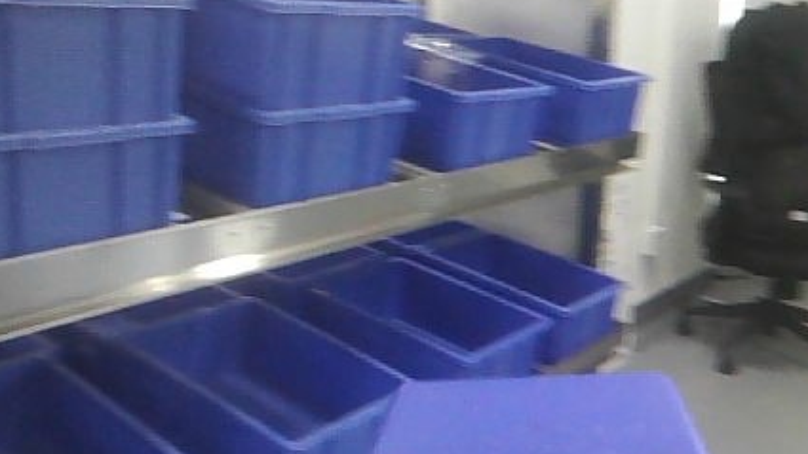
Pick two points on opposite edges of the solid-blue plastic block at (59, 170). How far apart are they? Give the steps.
Actual span ≈ 12.3 cm
Edge pixels: (56, 131), (67, 244)
Span in the image = sqrt((67 - 56)^2 + (244 - 131)^2) = 114 px
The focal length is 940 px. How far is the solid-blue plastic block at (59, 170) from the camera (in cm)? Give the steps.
Depth = focal length * actual span / span in the image = 940 * 12.3 / 114 = 101.4 cm
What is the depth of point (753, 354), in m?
3.67
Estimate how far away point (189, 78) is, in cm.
131.1
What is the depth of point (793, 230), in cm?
341.9
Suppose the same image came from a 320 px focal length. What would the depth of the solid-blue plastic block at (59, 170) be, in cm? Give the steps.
Depth = focal length * actual span / span in the image = 320 * 12.3 / 114 = 34.5 cm
